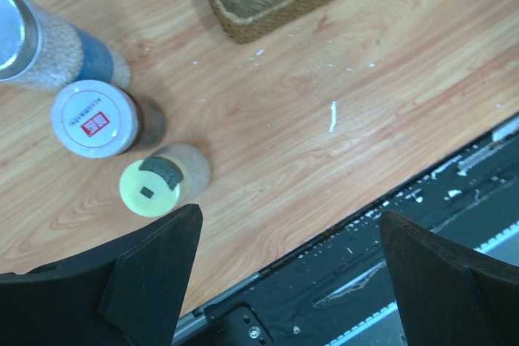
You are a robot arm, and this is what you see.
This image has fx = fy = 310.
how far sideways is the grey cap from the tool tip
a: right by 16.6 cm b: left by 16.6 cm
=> b: left by 16.6 cm
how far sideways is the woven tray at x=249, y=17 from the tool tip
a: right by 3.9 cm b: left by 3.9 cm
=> b: left by 3.9 cm
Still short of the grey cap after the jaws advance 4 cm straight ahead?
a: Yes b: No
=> a: Yes
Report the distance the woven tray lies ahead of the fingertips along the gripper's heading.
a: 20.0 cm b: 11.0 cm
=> a: 20.0 cm
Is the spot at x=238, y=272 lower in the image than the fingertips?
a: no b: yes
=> b: yes
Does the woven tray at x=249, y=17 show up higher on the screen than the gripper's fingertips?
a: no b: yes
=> b: yes
